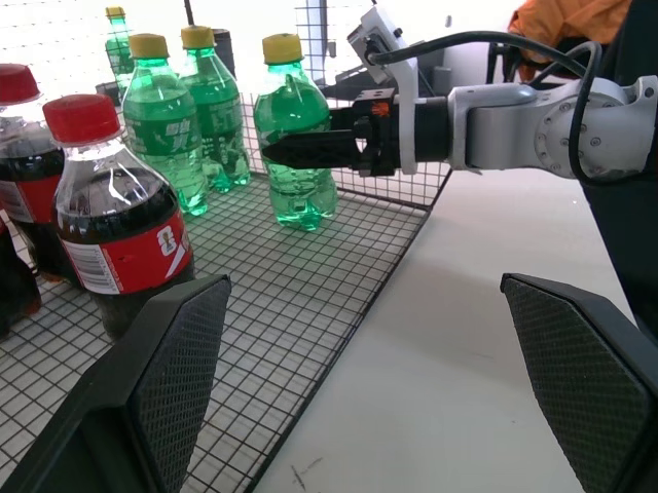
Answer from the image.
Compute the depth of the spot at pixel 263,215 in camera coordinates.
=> 16.0 inches.
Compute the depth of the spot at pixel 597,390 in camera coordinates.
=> 2.7 inches.
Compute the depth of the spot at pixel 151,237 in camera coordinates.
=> 8.3 inches.
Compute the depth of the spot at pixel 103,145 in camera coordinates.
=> 7.8 inches.
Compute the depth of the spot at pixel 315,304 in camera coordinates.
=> 11.7 inches.
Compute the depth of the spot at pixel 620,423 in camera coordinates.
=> 2.5 inches.
